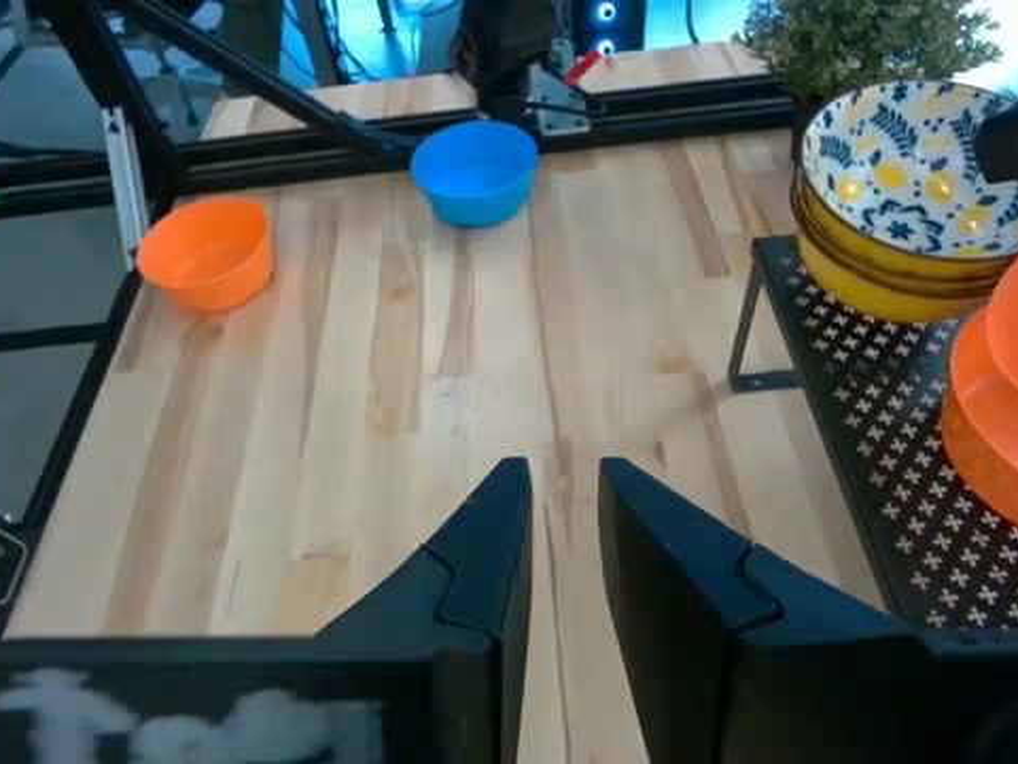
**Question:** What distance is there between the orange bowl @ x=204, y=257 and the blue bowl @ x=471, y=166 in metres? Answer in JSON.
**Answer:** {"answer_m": 0.270}

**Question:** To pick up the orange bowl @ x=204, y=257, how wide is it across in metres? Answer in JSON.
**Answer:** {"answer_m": 0.119}

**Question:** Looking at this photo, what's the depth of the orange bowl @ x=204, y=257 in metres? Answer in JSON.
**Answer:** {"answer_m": 0.644}

